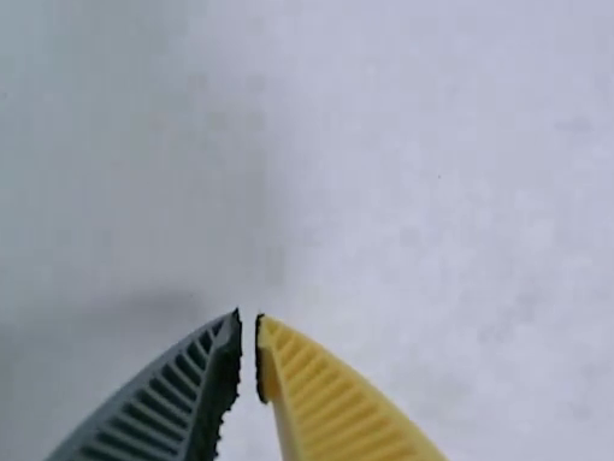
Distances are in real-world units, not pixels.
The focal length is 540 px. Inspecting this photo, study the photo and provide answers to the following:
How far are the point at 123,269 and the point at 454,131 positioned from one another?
4.21 inches

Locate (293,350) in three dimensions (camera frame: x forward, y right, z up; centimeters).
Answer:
(11.8, -0.3, -2.6)

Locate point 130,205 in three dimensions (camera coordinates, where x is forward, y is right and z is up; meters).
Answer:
(0.156, -0.051, 0.007)

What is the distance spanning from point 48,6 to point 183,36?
4.0 cm

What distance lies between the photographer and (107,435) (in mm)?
90

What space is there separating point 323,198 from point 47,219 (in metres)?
0.08

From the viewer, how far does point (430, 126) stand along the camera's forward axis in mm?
168

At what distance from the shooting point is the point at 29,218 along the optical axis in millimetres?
153

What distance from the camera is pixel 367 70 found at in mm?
167

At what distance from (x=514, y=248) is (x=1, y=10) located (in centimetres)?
16.7

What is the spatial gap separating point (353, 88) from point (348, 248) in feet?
0.16

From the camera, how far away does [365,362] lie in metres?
0.16

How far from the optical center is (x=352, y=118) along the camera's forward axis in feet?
0.54

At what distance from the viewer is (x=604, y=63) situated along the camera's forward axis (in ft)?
0.58

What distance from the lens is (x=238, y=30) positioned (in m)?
0.16

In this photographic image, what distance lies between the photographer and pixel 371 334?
16.0 cm

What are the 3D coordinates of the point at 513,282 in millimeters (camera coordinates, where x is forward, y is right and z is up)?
(167, 62, -16)

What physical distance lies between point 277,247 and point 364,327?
3.5 cm
